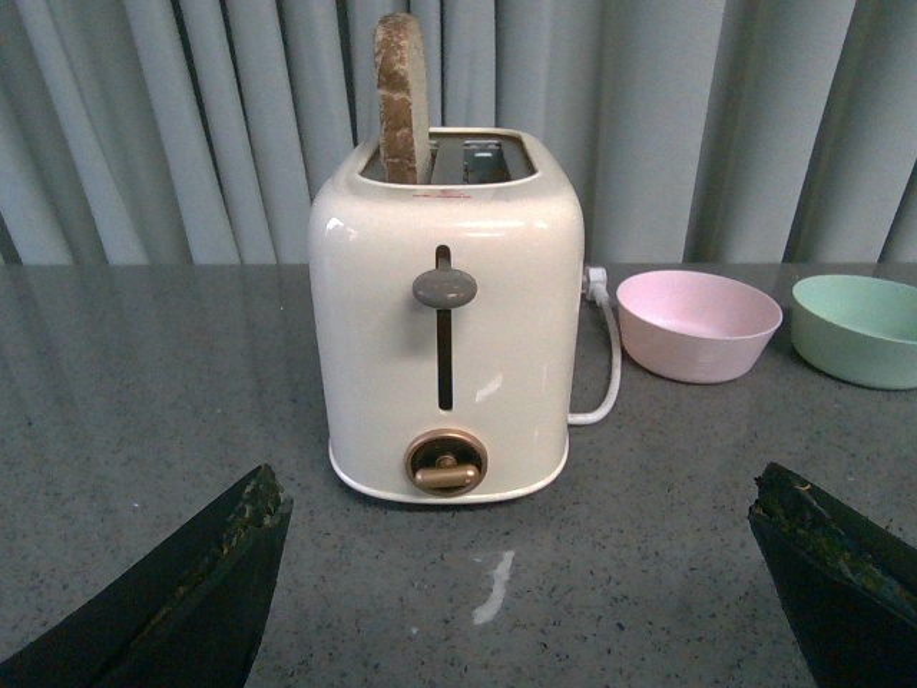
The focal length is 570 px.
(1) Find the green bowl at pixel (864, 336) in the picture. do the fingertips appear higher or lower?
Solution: Lower.
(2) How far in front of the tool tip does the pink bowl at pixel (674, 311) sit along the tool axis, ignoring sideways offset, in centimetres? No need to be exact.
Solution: 36
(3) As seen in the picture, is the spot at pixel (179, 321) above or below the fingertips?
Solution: Above.
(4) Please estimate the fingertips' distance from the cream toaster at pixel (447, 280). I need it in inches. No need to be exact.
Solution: 5
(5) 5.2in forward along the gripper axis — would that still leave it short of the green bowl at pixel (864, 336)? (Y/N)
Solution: Y.
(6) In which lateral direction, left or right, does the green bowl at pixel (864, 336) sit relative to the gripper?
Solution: right
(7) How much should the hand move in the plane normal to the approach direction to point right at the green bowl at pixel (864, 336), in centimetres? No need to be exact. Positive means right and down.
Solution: (27, 11)
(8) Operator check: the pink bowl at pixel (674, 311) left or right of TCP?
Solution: right
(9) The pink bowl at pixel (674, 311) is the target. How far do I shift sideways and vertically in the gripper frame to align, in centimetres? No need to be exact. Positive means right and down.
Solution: (18, 14)
